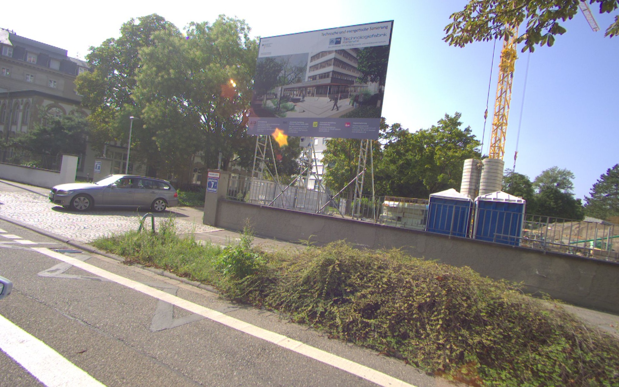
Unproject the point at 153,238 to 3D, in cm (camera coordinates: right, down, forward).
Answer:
(-368, 83, 743)

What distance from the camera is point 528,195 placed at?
70.5 m

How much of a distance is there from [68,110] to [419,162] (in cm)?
3847

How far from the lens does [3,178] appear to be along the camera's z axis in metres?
19.9

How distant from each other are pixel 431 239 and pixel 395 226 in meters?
0.95

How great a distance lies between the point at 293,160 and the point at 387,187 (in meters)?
20.6

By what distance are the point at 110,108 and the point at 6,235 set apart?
2797 centimetres

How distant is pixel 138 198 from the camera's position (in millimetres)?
12832

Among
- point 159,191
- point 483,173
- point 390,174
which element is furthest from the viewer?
point 390,174

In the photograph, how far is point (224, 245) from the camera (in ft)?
27.6

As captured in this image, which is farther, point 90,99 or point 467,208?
point 90,99

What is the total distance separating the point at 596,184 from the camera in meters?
71.4

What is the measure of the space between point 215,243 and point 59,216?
5607 mm

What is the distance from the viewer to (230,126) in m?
23.4

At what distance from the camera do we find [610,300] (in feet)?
21.3

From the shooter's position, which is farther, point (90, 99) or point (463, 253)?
point (90, 99)

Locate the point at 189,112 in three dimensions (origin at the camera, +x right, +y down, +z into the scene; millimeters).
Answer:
(-8034, -5698, 21038)

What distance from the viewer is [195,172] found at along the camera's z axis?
40653 millimetres

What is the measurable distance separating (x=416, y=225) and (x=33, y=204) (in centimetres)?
1351

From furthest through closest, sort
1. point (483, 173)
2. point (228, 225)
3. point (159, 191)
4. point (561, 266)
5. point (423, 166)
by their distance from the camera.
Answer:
point (423, 166) > point (483, 173) > point (159, 191) > point (228, 225) > point (561, 266)

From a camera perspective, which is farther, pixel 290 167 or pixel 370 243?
pixel 290 167

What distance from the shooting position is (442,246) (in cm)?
802

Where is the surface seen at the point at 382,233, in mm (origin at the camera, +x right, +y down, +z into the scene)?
(1964, 843, 8726)
